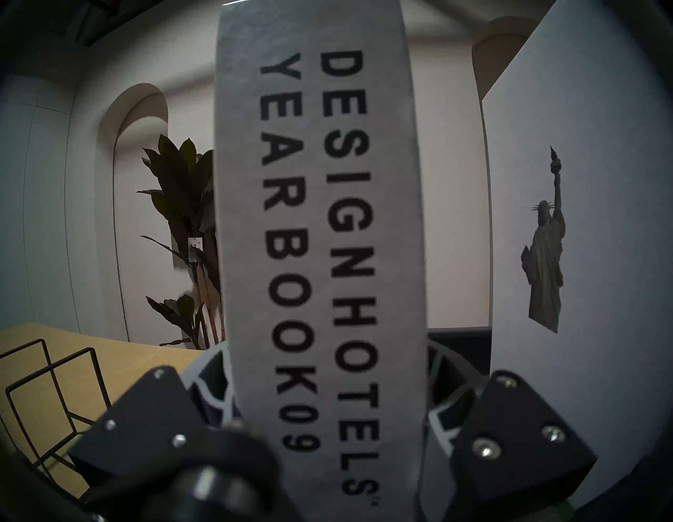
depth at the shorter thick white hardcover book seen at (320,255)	6 centimetres
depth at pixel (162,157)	109 centimetres
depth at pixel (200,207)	128 centimetres
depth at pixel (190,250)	127 centimetres
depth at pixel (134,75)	148 centimetres
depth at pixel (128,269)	184 centimetres
